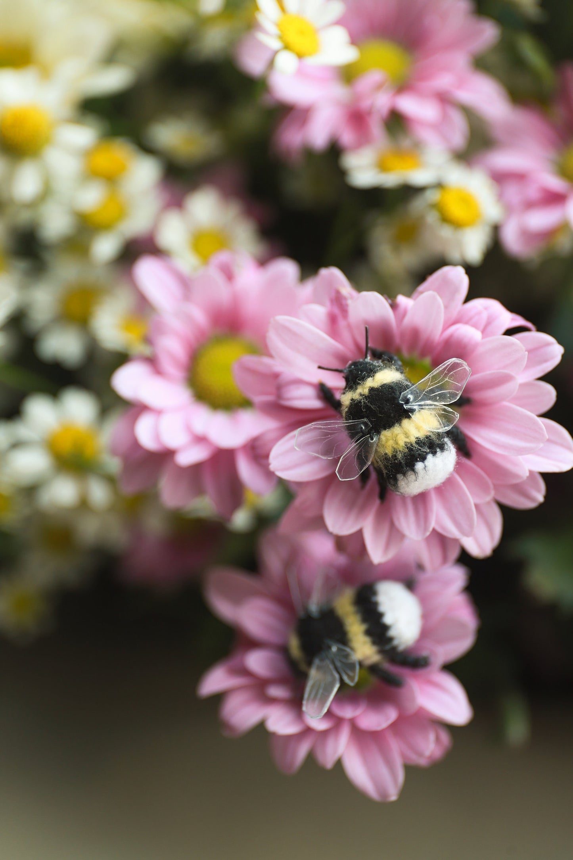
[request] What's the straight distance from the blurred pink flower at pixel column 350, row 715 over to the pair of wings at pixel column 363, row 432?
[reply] around 6 cm
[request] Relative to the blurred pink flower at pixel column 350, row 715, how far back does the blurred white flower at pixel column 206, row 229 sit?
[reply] around 9 cm
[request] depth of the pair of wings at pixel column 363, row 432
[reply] around 18 cm
